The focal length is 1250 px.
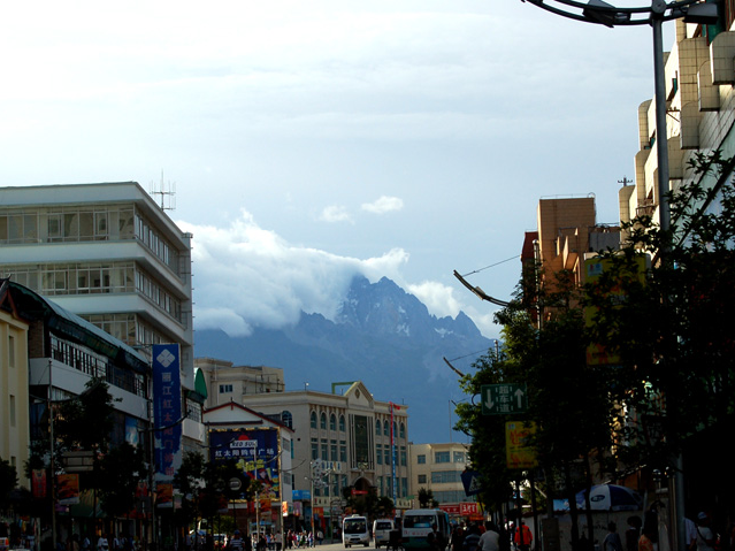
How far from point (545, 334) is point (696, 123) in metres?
8.11

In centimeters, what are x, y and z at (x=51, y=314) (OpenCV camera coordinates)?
(-1568, 194, 6225)

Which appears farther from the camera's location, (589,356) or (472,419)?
(472,419)

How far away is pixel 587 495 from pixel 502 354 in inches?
736

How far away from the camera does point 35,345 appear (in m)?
61.8

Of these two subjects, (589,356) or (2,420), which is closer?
(589,356)

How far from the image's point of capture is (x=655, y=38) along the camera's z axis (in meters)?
21.1

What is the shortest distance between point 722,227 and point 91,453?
3741 centimetres

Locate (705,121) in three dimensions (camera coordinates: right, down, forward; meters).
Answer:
(9.25, -4.21, 34.10)

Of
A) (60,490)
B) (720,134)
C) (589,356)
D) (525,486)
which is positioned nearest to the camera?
(589,356)

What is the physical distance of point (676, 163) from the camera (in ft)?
130

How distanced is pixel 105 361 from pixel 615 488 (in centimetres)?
4260

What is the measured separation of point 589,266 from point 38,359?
32821 millimetres

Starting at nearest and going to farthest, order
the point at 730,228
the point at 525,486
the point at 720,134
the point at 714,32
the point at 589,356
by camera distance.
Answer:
the point at 730,228
the point at 589,356
the point at 720,134
the point at 714,32
the point at 525,486

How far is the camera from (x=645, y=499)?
156 ft

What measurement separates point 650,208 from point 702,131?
1548 centimetres

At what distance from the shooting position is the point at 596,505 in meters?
36.2

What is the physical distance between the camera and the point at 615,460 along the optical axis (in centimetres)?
2338

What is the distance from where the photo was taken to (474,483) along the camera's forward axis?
192ft

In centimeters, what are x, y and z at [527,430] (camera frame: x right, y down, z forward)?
(476, 463, 3722)

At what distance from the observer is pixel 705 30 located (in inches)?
1590

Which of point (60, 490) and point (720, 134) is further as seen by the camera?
point (60, 490)

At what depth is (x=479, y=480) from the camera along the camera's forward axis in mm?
60027
